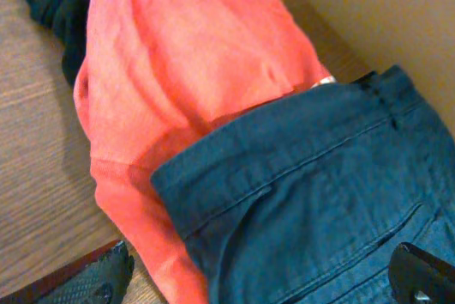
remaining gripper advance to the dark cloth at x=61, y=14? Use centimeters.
13.7 cm
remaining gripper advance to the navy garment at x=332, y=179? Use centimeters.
6.5 cm
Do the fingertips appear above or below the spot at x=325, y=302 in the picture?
above
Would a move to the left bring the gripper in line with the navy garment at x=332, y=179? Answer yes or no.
no
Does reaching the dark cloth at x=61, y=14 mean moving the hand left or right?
left
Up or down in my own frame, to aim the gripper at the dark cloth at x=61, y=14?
up
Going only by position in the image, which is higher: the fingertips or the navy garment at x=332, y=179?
the navy garment at x=332, y=179
